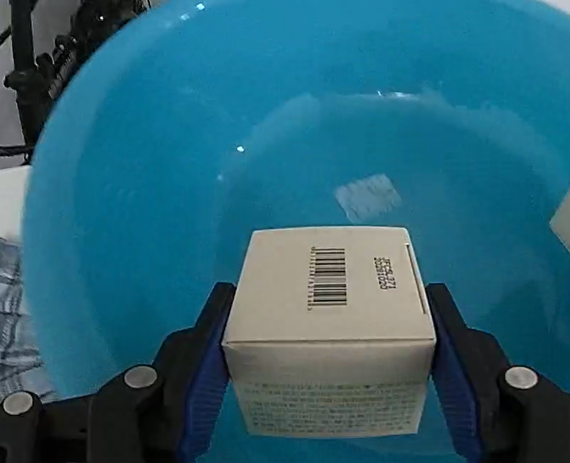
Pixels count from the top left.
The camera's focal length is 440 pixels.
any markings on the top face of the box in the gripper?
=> It has a black barcode with a small block of printed text beside it.
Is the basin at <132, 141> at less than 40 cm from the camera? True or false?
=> true
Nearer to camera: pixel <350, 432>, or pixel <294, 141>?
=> pixel <350, 432>
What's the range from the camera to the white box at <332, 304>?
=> about 10.6 cm
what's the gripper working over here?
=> a round blue basin
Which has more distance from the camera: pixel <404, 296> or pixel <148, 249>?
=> pixel <148, 249>
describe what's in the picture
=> A gripper with dark fingers holds a small off-white printed box over a blue plastic basin, with part of another pale object at the right edge.
